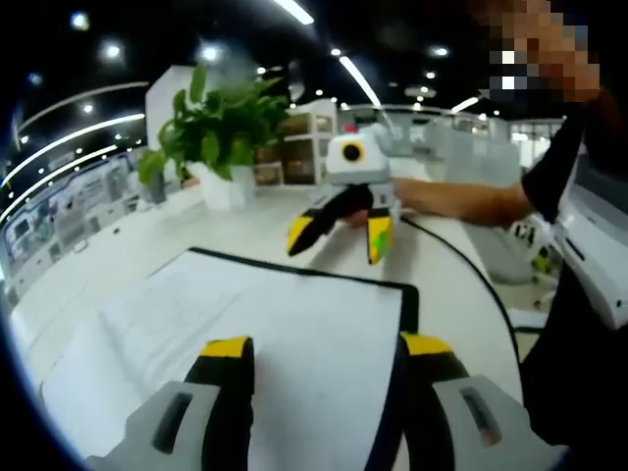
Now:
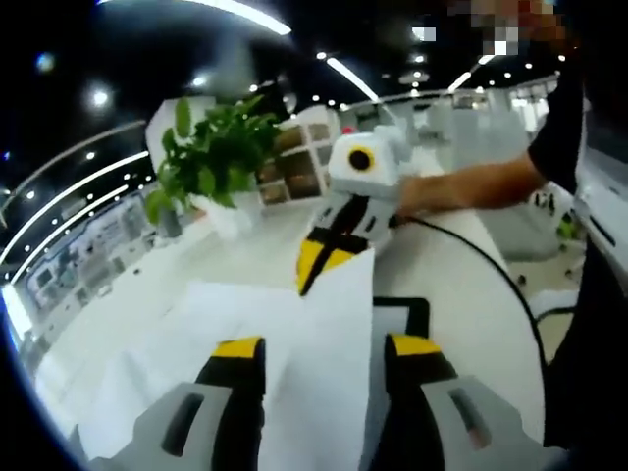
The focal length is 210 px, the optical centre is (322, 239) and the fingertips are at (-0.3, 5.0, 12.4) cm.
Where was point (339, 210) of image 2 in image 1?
[333, 197]
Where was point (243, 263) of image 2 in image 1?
[233, 235]
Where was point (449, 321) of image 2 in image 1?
[434, 313]
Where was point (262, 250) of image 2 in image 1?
[252, 226]
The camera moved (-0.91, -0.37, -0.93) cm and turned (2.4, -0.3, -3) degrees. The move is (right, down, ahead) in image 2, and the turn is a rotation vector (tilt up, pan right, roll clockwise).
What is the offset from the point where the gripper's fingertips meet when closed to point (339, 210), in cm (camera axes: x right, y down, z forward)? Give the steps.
Match in image 1: (333, 197)
Lens distortion: small
With the camera's turn undone = (333, 197) rotated by (-2.4, 0.3, 3) degrees = (336, 207)
Parallax in x = 336 - 339 = -3 px, too small to triangulate
Estimated depth ≈ 24.0 cm
Right of the camera = (x - centre x) × depth / focal length = (339 - 322) × 24.0 / 210 = 1.9 cm
Down from the camera = (y - centre y) × depth / focal length = (210 - 239) × 24.0 / 210 = -3.3 cm
Offset = (right, down, depth) - fingertips = (1.9, -3.3, 24.0) - (-0.3, 5.0, 12.4) = (2.2, -8.3, 11.6) cm
If I closed now, would that point be between the fingertips? no
